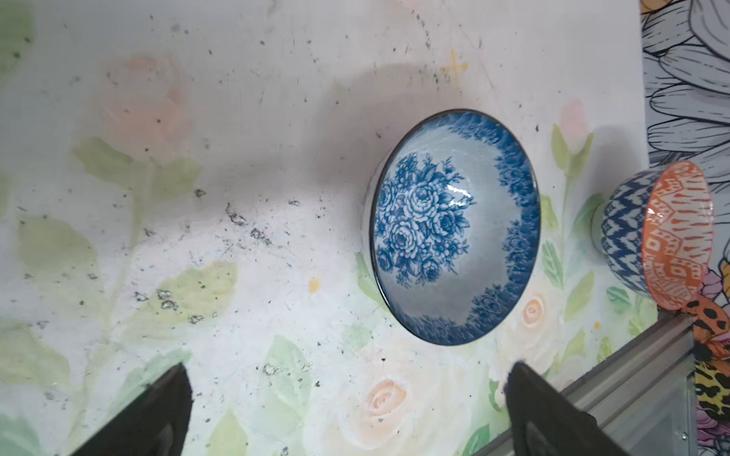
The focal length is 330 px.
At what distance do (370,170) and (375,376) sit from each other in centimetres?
13.1

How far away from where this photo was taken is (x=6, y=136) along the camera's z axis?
13.1cm

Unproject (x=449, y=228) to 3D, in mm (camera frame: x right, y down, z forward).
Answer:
(58, -1, 232)

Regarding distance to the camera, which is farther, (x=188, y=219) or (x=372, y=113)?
(x=372, y=113)

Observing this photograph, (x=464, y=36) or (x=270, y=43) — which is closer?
(x=270, y=43)

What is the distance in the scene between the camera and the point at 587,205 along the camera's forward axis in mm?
319

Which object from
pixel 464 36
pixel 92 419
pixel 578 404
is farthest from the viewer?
pixel 578 404

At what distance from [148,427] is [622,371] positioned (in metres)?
0.453

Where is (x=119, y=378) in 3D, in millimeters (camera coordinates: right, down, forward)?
(-122, 69, 163)

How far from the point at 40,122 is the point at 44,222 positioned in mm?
42

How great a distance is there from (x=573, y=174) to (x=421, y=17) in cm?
19.7

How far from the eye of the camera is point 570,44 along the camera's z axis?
286mm

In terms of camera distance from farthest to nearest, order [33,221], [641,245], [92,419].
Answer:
[641,245], [92,419], [33,221]

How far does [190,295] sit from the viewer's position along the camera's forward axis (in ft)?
0.566

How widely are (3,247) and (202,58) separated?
119 millimetres

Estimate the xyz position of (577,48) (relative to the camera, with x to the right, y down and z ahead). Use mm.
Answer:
(192, -153, 292)

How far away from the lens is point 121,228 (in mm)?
155

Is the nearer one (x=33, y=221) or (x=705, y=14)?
(x=33, y=221)

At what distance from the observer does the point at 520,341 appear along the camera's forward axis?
0.296 metres

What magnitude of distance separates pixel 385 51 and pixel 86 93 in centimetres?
16.5

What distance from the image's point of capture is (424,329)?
179 millimetres

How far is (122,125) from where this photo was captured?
149 millimetres

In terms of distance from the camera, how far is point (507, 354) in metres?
0.290
